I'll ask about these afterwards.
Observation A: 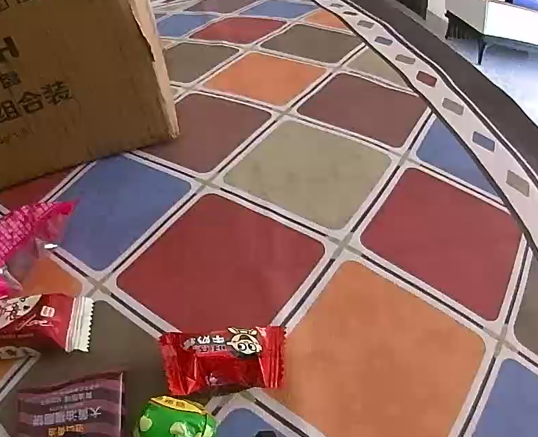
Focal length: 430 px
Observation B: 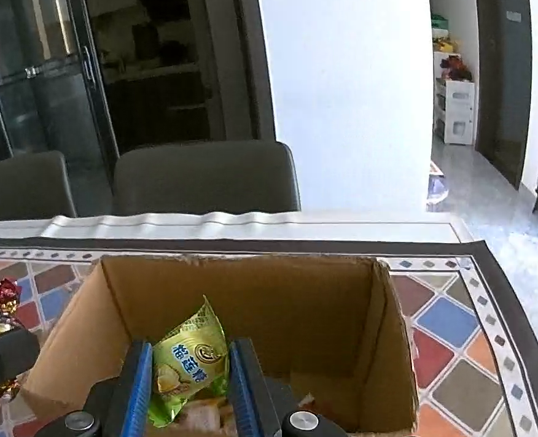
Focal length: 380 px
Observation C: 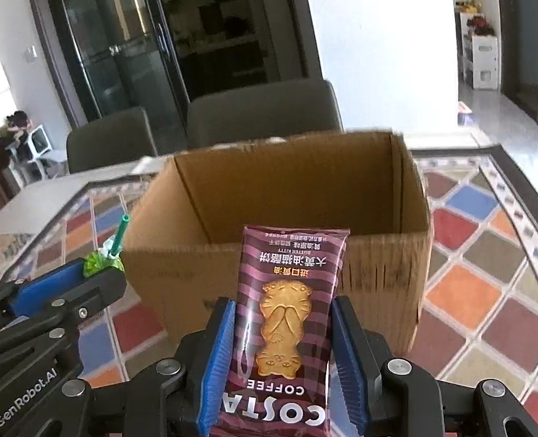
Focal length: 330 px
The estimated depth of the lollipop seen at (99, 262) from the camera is 16.3 centimetres.
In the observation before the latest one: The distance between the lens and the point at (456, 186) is 243.3 centimetres.
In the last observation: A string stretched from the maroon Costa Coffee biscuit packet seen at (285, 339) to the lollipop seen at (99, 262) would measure 11.5 centimetres.
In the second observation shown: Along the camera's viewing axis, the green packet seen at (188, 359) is 10.4 centimetres out.
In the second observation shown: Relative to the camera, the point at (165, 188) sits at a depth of 70.9 centimetres.
